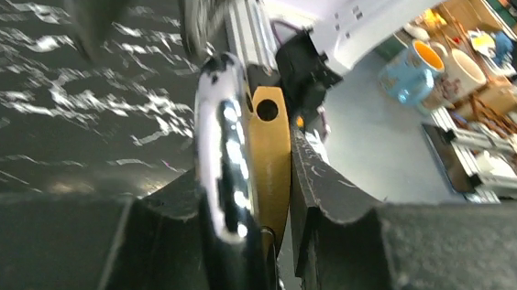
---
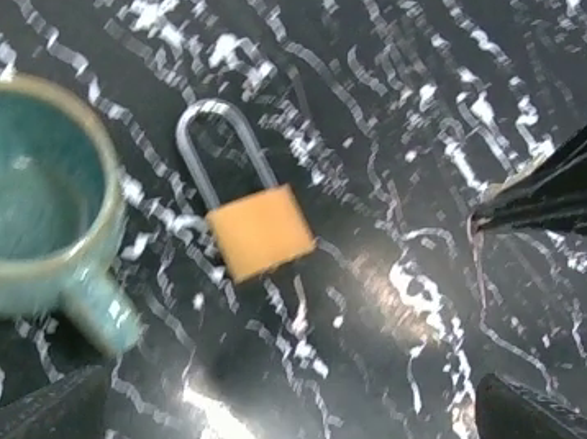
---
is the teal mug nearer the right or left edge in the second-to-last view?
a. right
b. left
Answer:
a. right
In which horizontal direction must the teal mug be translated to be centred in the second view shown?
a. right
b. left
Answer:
a. right
